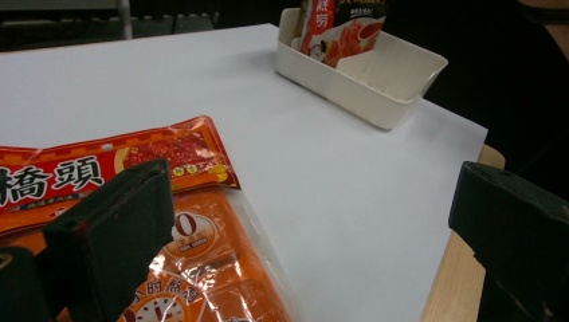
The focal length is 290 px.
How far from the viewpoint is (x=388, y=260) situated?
24.2cm

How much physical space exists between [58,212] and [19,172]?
0.173 feet

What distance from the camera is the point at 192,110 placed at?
13.35 inches

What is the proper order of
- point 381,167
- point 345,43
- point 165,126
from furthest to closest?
point 345,43
point 381,167
point 165,126

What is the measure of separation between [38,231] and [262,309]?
0.15 meters

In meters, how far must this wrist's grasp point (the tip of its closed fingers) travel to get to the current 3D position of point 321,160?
0.21

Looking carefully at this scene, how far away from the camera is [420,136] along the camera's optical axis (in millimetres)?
426

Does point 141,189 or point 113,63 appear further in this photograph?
point 113,63

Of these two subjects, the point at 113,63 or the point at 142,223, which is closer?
the point at 142,223

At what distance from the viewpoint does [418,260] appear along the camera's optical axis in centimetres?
24.9

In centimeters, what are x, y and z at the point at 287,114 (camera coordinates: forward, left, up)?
(38.3, -0.4, 6.1)

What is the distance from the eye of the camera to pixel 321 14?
0.40 metres

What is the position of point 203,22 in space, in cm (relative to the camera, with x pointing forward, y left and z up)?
(235.8, 66.1, 113.2)

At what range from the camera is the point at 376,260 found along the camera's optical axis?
0.784ft

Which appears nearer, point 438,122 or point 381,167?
point 381,167

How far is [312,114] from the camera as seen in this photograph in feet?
1.30

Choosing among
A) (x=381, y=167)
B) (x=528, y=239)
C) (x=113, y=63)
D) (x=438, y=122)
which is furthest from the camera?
(x=438, y=122)

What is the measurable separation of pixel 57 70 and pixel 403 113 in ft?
1.40

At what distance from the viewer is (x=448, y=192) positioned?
33.7 centimetres

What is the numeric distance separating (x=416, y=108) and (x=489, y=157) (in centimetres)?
13.6

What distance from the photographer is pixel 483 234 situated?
78mm

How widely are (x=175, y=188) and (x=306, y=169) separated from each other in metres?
0.13

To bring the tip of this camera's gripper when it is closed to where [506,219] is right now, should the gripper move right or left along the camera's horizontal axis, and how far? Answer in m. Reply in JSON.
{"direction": "right", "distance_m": 0.045}

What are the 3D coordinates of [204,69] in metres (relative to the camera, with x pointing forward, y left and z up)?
(0.427, 0.117, 0.135)

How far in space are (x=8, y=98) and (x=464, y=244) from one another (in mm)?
465

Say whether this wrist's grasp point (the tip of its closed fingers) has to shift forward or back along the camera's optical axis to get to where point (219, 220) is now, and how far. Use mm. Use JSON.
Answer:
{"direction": "forward", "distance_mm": 94}

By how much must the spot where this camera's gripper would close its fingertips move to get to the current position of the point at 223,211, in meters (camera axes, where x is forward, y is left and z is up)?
(0.104, 0.055, -0.030)
